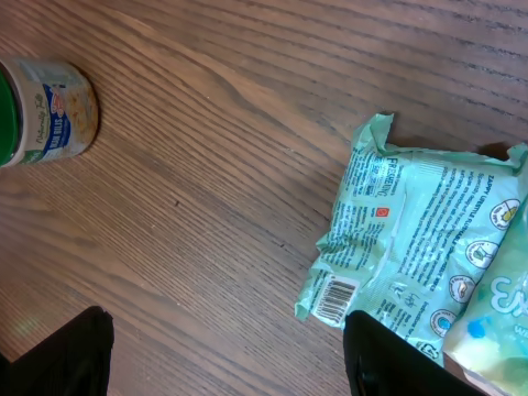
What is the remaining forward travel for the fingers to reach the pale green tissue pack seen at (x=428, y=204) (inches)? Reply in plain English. In the gripper's forward direction, the gap from the tips to the pale green tissue pack seen at (x=428, y=204) measures 2 inches.
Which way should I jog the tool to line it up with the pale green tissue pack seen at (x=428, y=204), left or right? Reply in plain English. Measured against the claw, the pale green tissue pack seen at (x=428, y=204) lies right.
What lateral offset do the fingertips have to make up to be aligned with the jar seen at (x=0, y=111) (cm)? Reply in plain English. Lining my fingers up with the jar seen at (x=0, y=111) takes a sideways move of 12 centimeters to the left.
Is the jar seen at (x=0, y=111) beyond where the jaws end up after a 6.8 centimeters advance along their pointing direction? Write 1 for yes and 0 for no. 1
